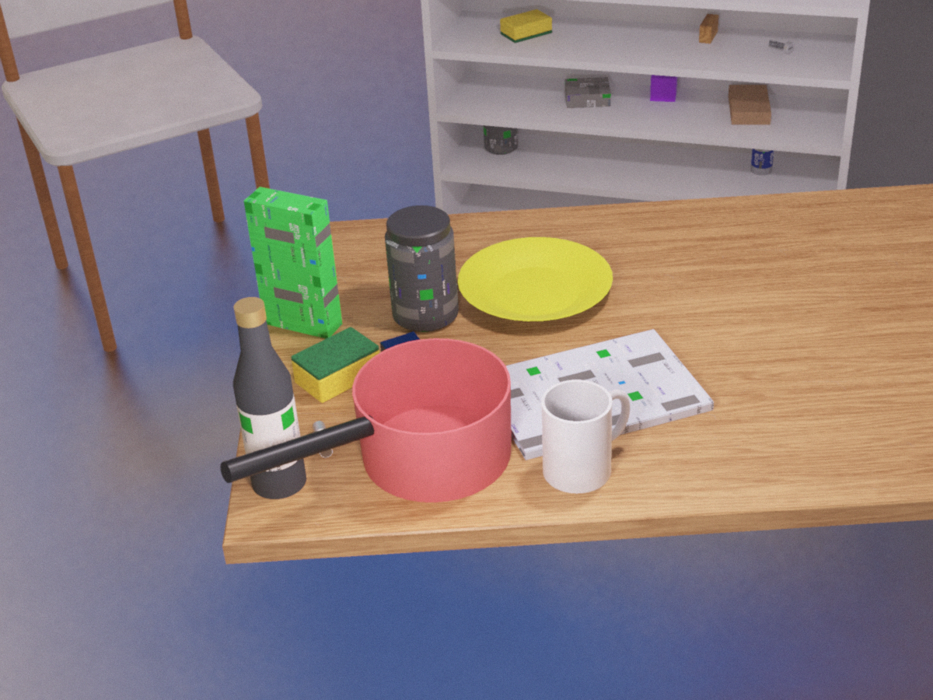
### What's the distance to the box at pixel (294,261) from the camera position?
5.4 feet

### Can you tell me whether point (566,550) or the jar at pixel (421,268) is closer to the camera?
The jar at pixel (421,268)

### Could you work out the distance between the jar at pixel (421,268) and the book at pixel (611,368)?
0.8 feet

### Tell me how far into the scene point (40,305) sits, measured from the camera.
9.7 feet

### Depth to the sponge at pixel (333,363), please.
5.2 feet

